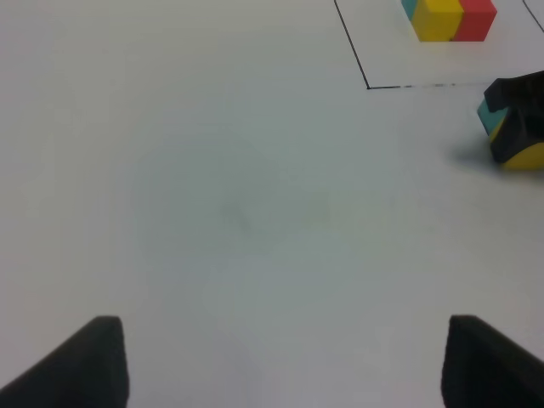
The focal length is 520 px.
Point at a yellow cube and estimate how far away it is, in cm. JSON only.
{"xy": [437, 17], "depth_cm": 55.2}
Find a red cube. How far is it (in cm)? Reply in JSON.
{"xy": [480, 12], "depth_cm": 55.0}
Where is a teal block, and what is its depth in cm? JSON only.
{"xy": [490, 119], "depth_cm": 48.9}
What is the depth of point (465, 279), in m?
0.397
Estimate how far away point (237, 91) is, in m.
0.507
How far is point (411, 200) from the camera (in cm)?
44.0
